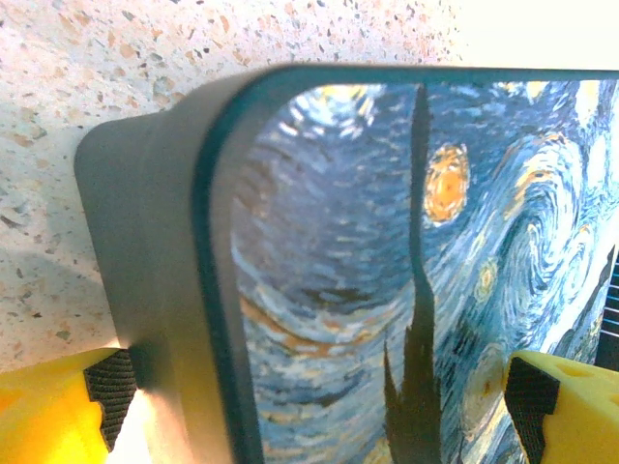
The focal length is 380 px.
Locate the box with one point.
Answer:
[338, 242]

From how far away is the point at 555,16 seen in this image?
0.259 meters

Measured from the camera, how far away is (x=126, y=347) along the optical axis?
95mm

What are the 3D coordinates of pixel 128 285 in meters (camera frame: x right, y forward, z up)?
(-0.041, 0.085, -0.012)

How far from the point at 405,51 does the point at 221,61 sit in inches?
3.54

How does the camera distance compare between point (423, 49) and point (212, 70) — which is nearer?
point (212, 70)

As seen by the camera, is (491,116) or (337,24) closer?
(491,116)

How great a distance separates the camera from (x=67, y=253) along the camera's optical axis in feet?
0.299

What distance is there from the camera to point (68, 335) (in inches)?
3.71

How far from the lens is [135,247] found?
0.075 meters

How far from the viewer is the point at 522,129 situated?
0.265 feet

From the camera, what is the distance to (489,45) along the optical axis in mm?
207

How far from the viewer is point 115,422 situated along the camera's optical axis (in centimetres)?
8.8

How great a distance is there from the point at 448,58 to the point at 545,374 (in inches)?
6.17

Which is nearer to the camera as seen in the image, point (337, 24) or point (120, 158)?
point (120, 158)

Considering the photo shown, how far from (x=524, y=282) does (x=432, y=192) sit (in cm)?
5.1

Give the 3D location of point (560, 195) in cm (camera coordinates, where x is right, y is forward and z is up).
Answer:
(6.9, 10.2, 1.0)

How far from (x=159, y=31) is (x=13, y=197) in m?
0.053
